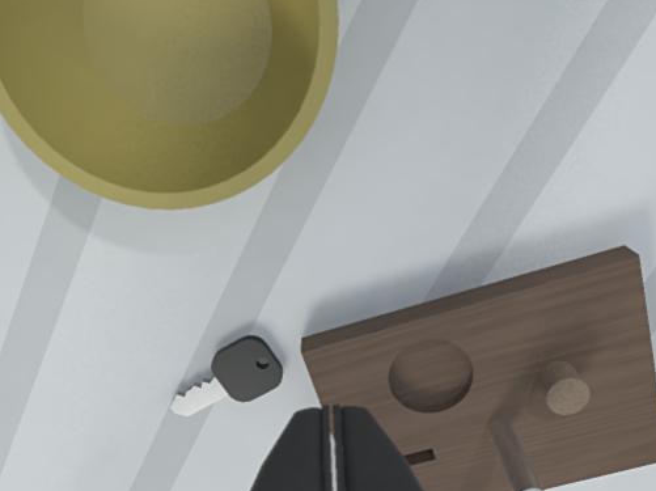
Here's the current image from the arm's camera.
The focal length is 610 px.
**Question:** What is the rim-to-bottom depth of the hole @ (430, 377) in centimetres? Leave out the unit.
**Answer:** 0.4

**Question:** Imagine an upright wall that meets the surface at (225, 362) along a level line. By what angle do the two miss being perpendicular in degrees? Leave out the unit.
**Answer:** 0

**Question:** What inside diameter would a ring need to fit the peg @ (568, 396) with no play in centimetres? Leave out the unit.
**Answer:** 1.2

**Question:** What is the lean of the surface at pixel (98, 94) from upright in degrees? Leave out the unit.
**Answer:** 41

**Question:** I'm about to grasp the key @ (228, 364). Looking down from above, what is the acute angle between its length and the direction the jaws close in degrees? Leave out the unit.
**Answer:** 28

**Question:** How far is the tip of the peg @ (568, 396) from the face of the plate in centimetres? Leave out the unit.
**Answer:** 1.0

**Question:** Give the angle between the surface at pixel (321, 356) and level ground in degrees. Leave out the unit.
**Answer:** 0

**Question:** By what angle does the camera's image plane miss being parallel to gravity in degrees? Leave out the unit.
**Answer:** 72

